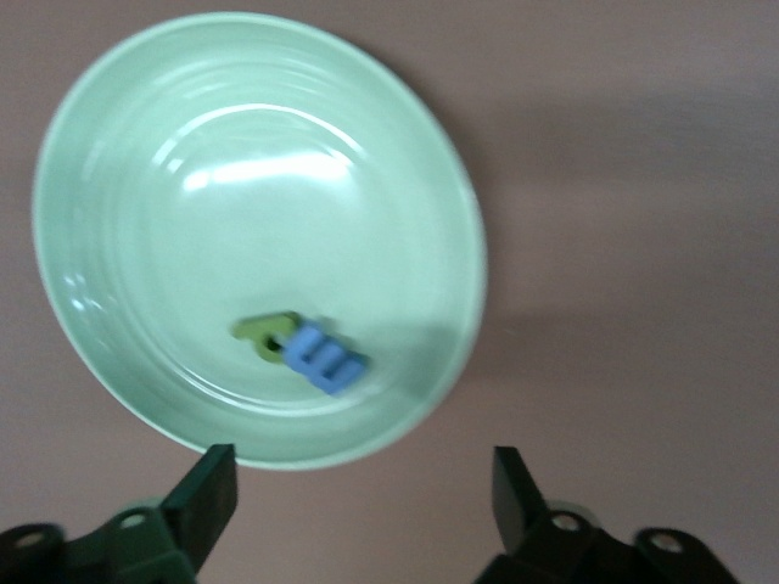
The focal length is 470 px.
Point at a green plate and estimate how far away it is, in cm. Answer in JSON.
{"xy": [239, 169], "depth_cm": 21.3}
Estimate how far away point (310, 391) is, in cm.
23.8
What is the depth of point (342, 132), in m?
0.200
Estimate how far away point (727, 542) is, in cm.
24.3
